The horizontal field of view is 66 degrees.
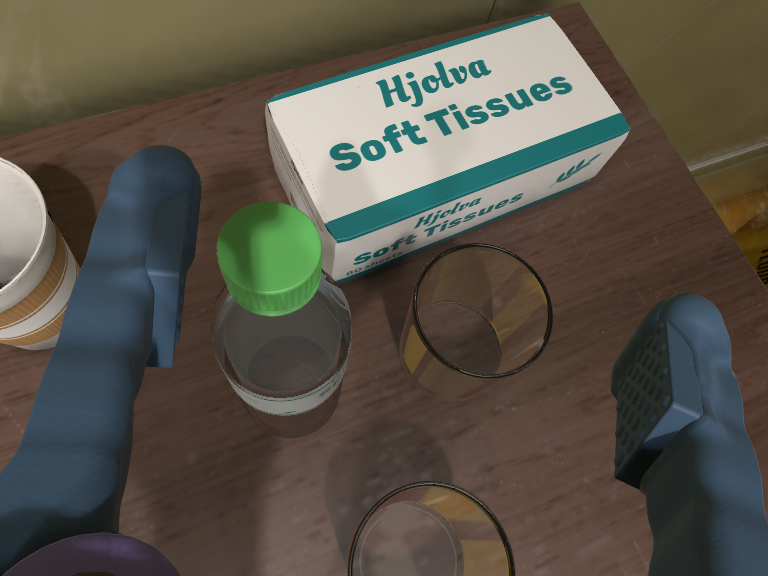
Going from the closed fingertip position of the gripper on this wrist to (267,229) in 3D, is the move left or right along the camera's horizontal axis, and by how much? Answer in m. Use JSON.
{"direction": "left", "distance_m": 0.046}

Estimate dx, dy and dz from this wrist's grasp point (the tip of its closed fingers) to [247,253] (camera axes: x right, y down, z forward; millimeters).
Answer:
(-51, -7, 49)

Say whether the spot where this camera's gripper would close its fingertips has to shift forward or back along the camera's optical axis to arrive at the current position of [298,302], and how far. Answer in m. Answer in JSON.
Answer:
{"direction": "forward", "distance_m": 0.059}

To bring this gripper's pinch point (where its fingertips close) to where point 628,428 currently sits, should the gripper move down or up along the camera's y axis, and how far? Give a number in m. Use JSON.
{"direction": "down", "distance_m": 0.032}

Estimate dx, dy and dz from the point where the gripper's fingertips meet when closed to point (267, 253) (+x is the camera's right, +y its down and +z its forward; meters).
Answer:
(-0.045, -0.007, 0.049)

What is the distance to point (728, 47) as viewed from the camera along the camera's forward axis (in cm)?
80.9

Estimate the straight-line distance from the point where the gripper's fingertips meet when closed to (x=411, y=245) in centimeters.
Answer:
28.1

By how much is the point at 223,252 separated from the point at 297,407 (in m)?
0.117

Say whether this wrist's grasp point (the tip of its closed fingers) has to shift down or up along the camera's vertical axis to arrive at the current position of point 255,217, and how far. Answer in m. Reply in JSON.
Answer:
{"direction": "up", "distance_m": 0.019}

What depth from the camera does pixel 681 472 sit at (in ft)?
0.320

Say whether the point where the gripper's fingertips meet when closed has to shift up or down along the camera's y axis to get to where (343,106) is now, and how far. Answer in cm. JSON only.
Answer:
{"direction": "up", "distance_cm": 11.7}

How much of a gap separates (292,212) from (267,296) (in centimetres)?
2.9

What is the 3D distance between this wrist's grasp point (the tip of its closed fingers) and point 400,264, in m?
0.298

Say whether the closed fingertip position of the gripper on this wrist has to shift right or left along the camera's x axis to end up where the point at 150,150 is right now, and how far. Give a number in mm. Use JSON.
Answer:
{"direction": "left", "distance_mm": 54}

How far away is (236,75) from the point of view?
1.652 feet

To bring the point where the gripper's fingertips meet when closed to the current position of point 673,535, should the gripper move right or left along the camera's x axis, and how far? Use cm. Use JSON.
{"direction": "right", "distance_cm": 3.6}

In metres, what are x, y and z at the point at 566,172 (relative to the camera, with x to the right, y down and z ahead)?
(0.133, -0.084, 0.428)

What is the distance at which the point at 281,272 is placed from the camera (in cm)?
18.3

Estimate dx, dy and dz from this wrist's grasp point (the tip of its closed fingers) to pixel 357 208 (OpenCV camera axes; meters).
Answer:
(-0.025, -0.046, 0.230)
